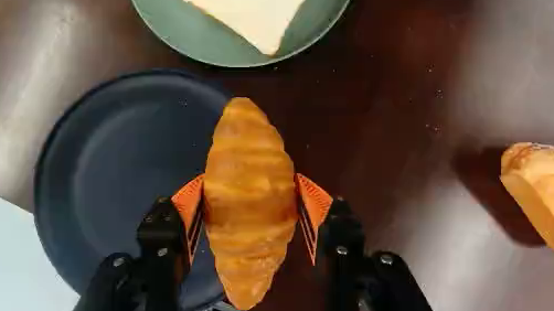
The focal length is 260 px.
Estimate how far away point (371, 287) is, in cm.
11.4
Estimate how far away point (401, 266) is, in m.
0.116
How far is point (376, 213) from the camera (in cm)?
28.3
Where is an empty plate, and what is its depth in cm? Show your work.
Position in the image: (108, 189)
Endpoints: (47, 254), (185, 74)
Size in pixels = √((185 - 47)² + (254 - 74)²) = 227 px
True size ≈ 23.5 cm
Depth = focal length × true size / size in pixels = 260 × 23.5 / 227 = 26.9 cm
